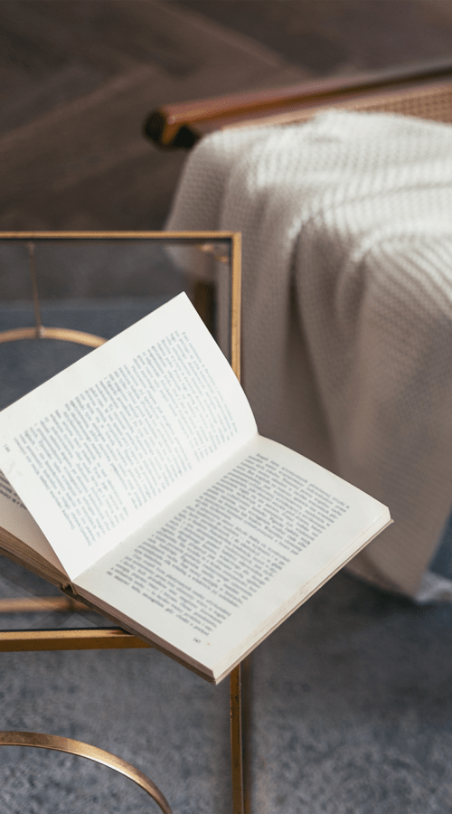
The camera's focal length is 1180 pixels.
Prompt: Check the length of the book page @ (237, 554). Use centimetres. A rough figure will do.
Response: Around 19 cm.

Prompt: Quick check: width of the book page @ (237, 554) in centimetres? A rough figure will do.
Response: Around 11 cm.

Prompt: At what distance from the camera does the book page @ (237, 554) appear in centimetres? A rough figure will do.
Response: Around 84 cm.

